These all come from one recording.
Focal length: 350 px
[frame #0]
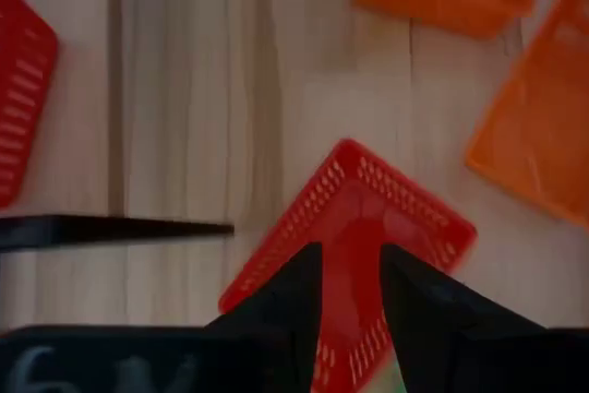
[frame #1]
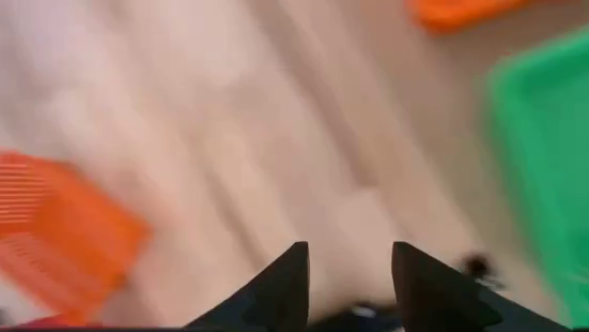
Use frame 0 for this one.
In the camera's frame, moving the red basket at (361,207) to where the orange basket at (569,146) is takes 0.166 metres right, 0.049 metres up and 0.012 metres back.
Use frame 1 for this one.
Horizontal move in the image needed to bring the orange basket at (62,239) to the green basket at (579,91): right.
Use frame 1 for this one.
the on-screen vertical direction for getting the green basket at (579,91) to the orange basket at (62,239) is down
